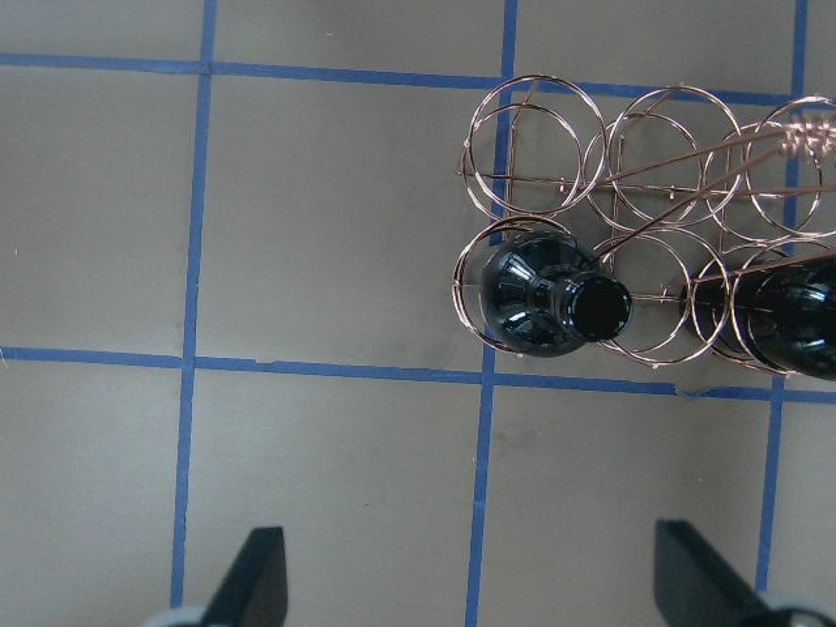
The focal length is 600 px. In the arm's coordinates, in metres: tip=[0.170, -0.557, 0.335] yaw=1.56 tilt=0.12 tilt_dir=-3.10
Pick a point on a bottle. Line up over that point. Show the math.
Bottle: at (550, 301)
Going straight down, the gripper lands at: (440, 396)
Error right in the image ~ 0.047 m
Error up in the image ~ 0.067 m
Image right, in the arm's axes = (cos(yaw), sin(yaw)) = (cos(1.56), sin(1.56)) = (0.011, 1.000)
Image up, in the arm's axes = (-sin(yaw), cos(yaw)) = (-1.000, 0.011)
Move = error right * image right + error up * image up = 0.047 * (0.011, 1.000) + 0.067 * (-1.000, 0.011) = (-0.066, 0.048) m
Target = tip + move = (0.170, -0.557) + (-0.066, 0.048) = (0.104, -0.509) m
Distance to move = sqrt((-0.066)**2 + 0.048**2) = 0.082 m
Already lined up (within 0.02 m)? 0.082 >= 0.02, so no
